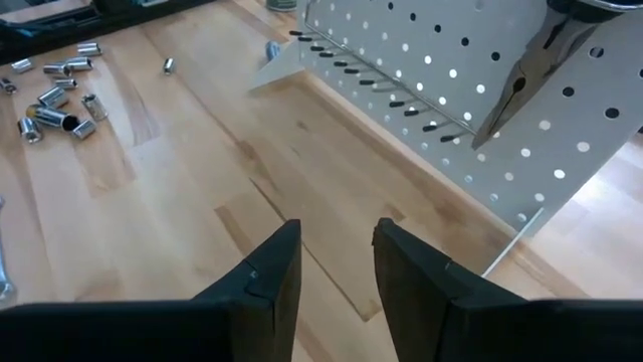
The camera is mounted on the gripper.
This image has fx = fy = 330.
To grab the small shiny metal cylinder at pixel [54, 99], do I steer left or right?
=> Left
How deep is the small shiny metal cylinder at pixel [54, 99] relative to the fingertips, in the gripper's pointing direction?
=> 30.2 cm
